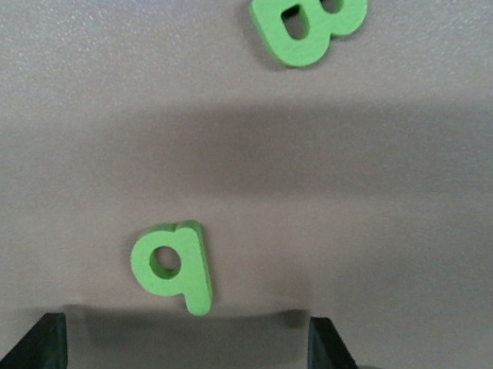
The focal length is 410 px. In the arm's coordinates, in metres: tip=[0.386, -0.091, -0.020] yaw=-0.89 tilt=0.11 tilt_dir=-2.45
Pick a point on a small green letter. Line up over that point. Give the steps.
Small green letter: at (190, 280)
Spot straight below the gripper: (187, 337)
Offset right in the image ≈ 0.003 m
Offset up in the image ≈ 0.034 m
Image right, in the arm's axes = (cos(yaw), sin(yaw)) = (cos(-0.89), sin(-0.89)) = (0.629, -0.777)
Image up, in the arm's axes = (-sin(yaw), cos(yaw)) = (0.777, 0.629)
Move = offset right · image right + offset up · image up = 0.003 · (0.629, -0.777) + 0.034 · (0.777, 0.629) = (0.028, 0.019) m
Goal = tip + move = (0.386, -0.091) + (0.028, 0.019) = (0.414, -0.072) m
Distance to move = √(0.028² + 0.019²) = 0.034 m
Lined up before moving (within 0.02 m)? 0.034 ≥ 0.02, so no
